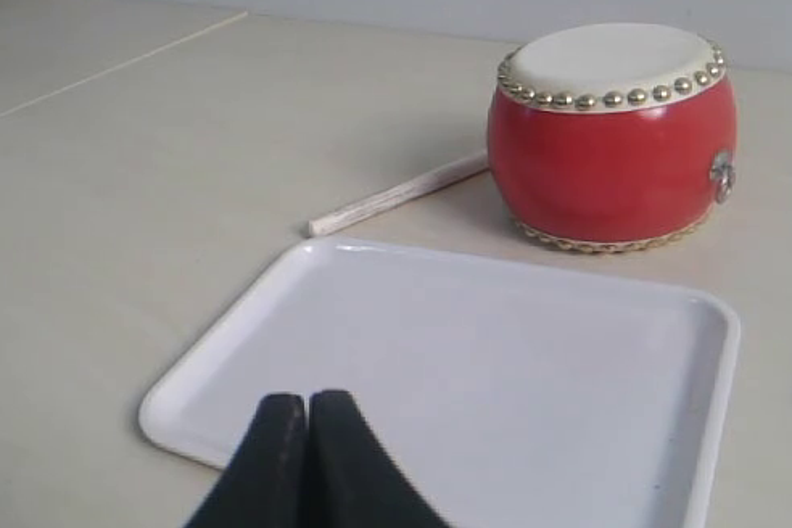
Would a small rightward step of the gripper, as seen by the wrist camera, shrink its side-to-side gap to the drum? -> yes
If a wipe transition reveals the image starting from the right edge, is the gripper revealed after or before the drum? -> after
